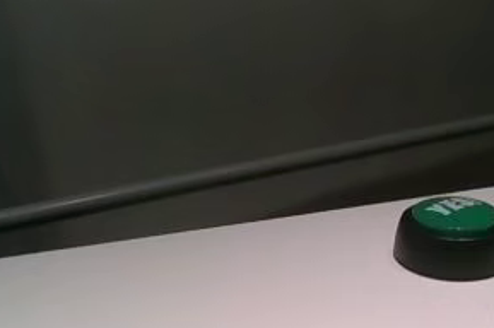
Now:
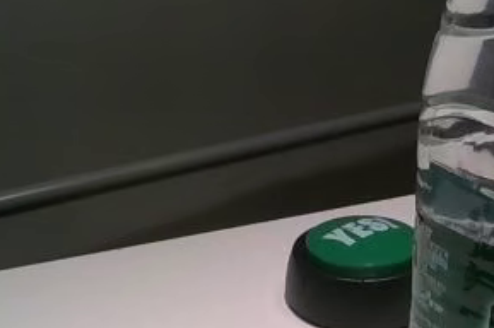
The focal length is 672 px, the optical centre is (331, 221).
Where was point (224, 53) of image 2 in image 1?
[314, 68]
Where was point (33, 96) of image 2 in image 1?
[155, 102]
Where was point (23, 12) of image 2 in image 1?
[152, 32]
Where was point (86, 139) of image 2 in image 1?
[195, 139]
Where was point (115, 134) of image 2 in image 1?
[219, 136]
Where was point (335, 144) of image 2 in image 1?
[405, 151]
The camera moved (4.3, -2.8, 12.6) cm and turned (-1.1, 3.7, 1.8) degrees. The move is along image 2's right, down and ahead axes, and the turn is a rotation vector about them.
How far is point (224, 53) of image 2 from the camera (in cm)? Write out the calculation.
In image 1: (314, 68)
Lens distortion: small
With the camera's turn undone = (314, 68) rotated by (1.1, -3.7, -1.8) degrees = (265, 55)
Parallax in x = 265 - 224 = 41 px
Pixels from centre = 265 - 331 = -66 px
Depth = (focal length · move right - pixels from centre · move ahead) / parallax = (672 · 4.3 - (-66) · 12.6) / 41 = (2889.6 - (-831.6)) / 41 = 3721.2 / 41 = 90.8 cm
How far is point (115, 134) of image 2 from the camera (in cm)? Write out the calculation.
In image 1: (219, 136)
Lens distortion: small
With the camera's turn undone = (219, 136) rotated by (1.1, -3.7, -1.8) degrees = (171, 126)
Parallax in x = 171 - 115 = 56 px
Pixels from centre = 171 - 331 = -160 px
Depth = (focal length · move right - pixels from centre · move ahead) / parallax = (672 · 4.3 - (-160) · 12.6) / 56 = (2889.6 - (-2016)) / 56 = 4905.6 / 56 = 87.6 cm
